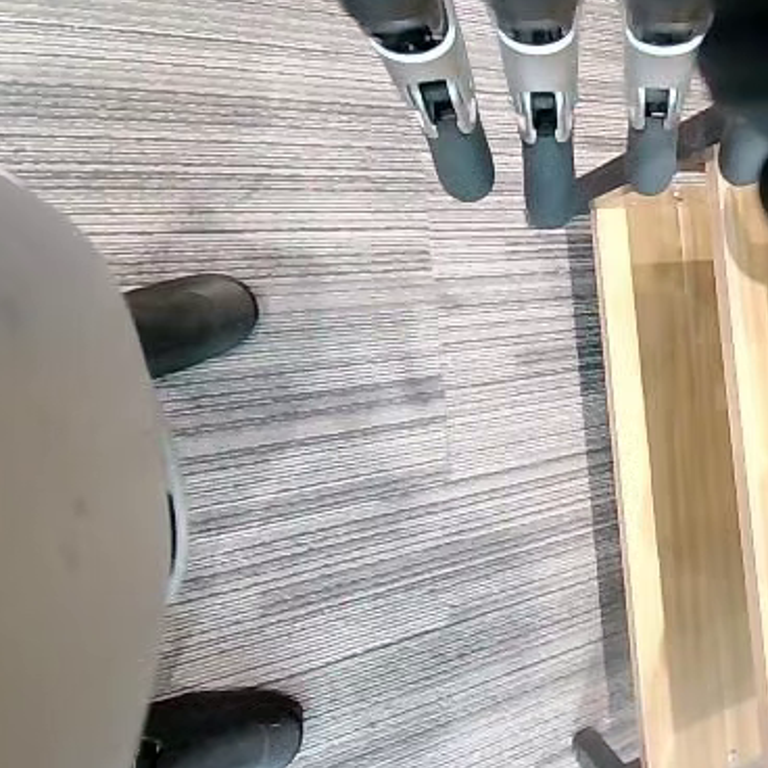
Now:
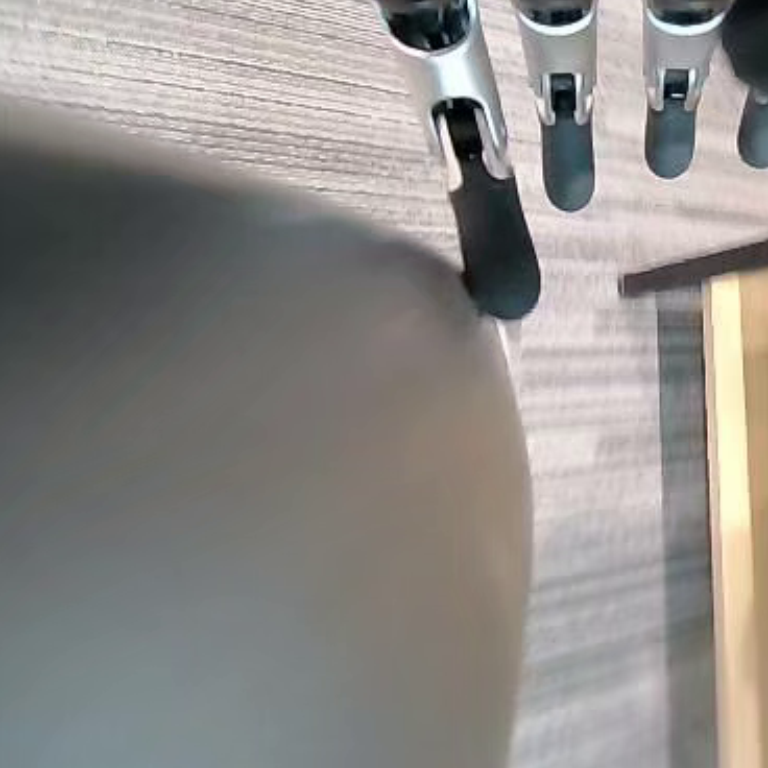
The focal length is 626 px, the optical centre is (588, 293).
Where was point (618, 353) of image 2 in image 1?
[530, 276]
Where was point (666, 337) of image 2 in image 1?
[578, 258]
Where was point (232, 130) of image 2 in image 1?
[136, 92]
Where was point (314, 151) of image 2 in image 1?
[214, 106]
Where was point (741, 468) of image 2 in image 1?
[634, 370]
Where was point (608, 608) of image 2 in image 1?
[532, 500]
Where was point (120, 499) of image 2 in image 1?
out of view
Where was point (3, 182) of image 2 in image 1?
out of view
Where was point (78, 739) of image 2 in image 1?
out of view
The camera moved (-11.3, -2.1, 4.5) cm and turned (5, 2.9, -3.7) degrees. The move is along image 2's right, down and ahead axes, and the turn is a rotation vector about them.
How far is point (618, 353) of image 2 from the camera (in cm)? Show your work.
In image 1: (530, 276)
Lens distortion: small
Corrected for the turn = (530, 276) rotated by (-5, -2.9, 3.7) degrees = (497, 326)
Shift in x = 497 - 618 = -121 px
Pixels from centre = 497 - 588 = -91 px
Depth = (focal length * move right - pixels from centre * move ahead) / shift = (626 * (-11.3) - (-91) * 4.5) / (-121) = (-7073.8 - (-409.5)) / (-121) = -6664.3 / (-121) = 55.1 cm
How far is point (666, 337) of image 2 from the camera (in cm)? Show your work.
In image 1: (578, 258)
Lens distortion: small
Corrected for the turn = (578, 258) rotated by (-5, -2.9, 3.7) degrees = (547, 311)
Shift in x = 547 - 666 = -119 px
Pixels from centre = 547 - 588 = -41 px
Depth = (focal length * move right - pixels from centre * move ahead) / shift = (626 * (-11.3) - (-41) * 4.5) / (-119) = (-7073.8 - (-184.5)) / (-119) = -6889.3 / (-119) = 57.9 cm
